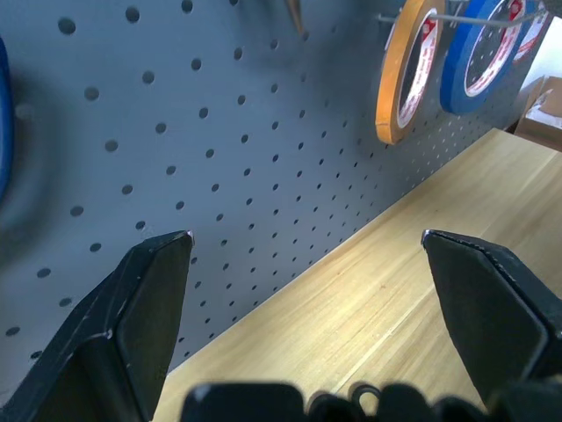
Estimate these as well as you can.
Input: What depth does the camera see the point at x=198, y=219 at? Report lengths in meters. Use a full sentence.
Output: In this image, the depth of the point at x=198, y=219 is roughly 0.22 m.
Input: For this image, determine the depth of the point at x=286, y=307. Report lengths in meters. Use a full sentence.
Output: Seen from the camera, the point at x=286, y=307 lies at a depth of 0.32 m.
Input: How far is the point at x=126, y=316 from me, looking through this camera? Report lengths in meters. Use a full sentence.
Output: The camera sees the point at x=126, y=316 at a depth of 0.06 m.
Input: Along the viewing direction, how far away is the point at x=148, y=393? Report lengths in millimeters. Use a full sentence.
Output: From where the picture was taken, the point at x=148, y=393 is about 72 mm away.
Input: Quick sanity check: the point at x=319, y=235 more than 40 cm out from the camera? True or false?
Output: False
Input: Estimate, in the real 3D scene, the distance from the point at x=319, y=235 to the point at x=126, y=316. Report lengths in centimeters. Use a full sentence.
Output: A straight line from the point at x=319, y=235 to the point at x=126, y=316 would be 28 cm long.
